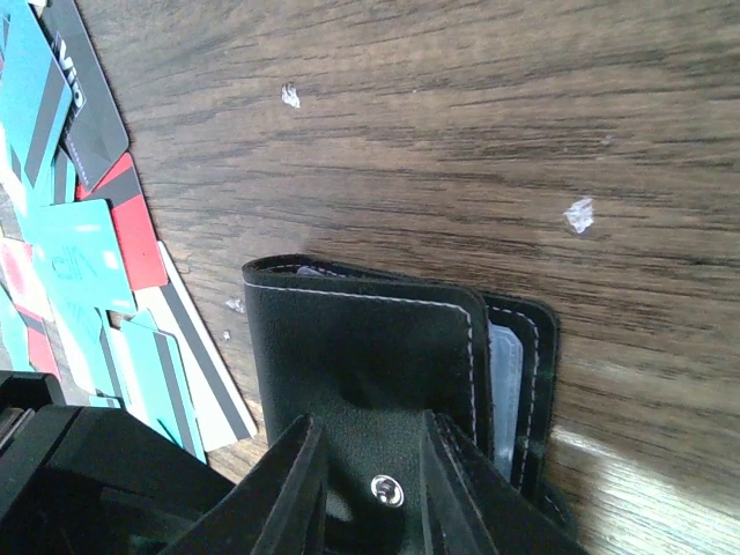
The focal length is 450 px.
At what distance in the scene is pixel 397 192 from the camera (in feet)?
0.339

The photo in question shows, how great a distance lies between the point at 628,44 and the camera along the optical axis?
6.9 centimetres

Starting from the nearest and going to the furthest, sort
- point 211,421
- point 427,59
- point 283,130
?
point 427,59
point 283,130
point 211,421

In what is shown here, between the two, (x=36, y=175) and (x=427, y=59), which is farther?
(x=36, y=175)

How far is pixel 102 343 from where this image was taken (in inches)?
9.86

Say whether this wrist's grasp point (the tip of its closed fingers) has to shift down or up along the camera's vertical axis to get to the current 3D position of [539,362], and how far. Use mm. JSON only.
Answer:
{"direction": "up", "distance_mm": 17}

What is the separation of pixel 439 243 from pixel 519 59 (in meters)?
0.039

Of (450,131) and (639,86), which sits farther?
(450,131)

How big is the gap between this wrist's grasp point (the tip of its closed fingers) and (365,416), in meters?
0.009

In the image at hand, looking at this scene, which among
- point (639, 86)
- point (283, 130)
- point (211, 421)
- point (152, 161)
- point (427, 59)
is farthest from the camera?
point (211, 421)

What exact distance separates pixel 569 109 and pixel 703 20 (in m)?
0.020

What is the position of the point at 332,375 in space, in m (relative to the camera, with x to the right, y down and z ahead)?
(-0.008, 0.023, 0.105)

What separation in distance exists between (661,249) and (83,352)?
1.001 feet

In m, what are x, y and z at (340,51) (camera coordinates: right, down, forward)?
(-0.006, -0.051, 0.102)

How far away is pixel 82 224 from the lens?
0.709 feet

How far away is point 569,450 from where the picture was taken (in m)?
0.094

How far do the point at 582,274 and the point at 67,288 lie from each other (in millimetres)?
277

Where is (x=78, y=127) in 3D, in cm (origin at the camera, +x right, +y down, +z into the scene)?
(-12.6, -6.5, 19.3)

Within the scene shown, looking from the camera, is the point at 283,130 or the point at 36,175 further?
the point at 36,175

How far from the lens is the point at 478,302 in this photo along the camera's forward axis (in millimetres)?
83

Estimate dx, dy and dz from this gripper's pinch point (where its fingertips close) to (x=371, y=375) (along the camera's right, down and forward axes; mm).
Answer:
(-1, -13, 3)

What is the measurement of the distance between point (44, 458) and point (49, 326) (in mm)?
265

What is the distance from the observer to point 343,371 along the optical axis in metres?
0.103

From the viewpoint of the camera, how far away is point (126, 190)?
18.3 centimetres

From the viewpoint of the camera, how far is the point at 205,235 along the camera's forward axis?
0.158 meters

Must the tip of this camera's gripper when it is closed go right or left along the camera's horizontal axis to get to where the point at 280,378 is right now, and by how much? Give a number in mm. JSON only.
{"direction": "left", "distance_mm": 24}

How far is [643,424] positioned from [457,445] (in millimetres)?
37
